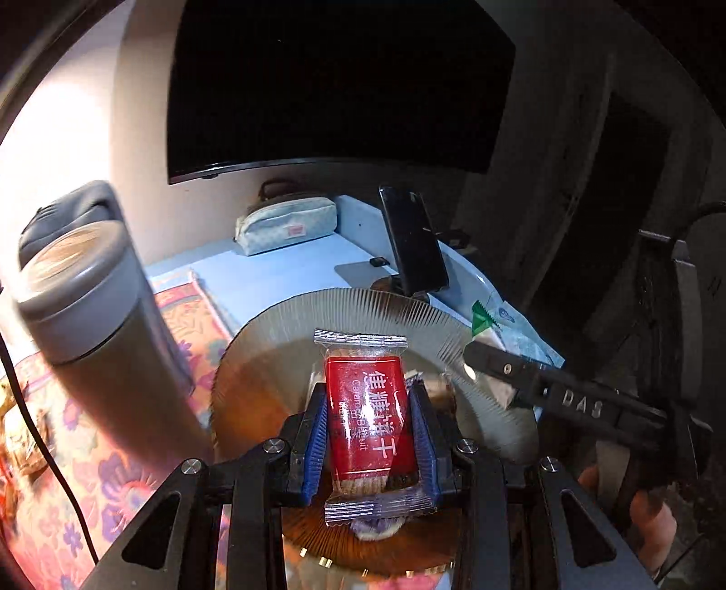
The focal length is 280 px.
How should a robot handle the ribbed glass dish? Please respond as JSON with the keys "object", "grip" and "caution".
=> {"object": "ribbed glass dish", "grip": "hold the rim firmly but gently and keep the dish level", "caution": "glass may chip or break if it is knocked or dropped"}
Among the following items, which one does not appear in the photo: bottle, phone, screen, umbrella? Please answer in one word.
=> Umbrella
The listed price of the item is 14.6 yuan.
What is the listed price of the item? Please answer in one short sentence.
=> The listed price is 14.6 yuan.
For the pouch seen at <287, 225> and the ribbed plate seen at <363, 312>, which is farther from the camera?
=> the pouch
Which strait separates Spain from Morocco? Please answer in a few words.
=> The Strait of Gibraltar
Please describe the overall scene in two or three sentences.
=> A black gripper holds a small wrapped packet above a ribbed, amber-tinted glass dish on a table. A tall bottle stands on a floral cloth to the left, while a pouch and a dark phone are visible farther back. A large dark screen is mounted on the wall behind the table, and the right side of the room is dimly lit.
